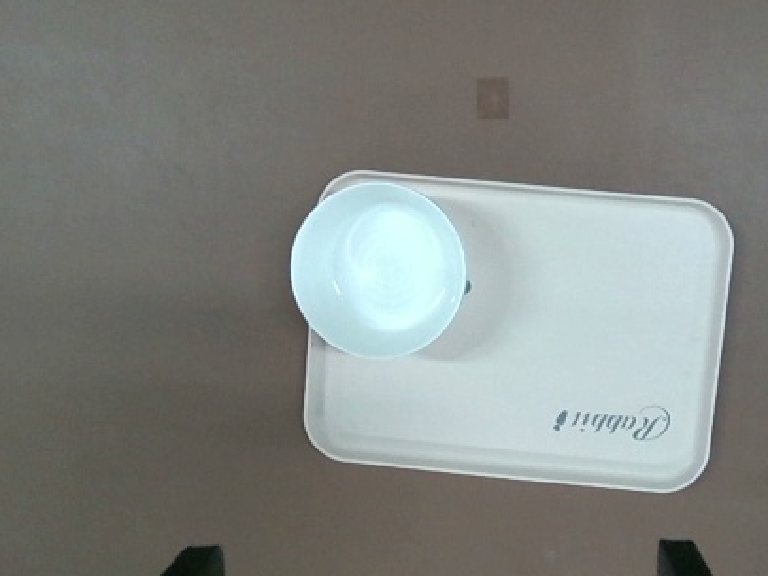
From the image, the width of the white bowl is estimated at 12 centimetres.
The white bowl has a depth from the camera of 53 centimetres.
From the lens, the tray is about 55 centimetres away.
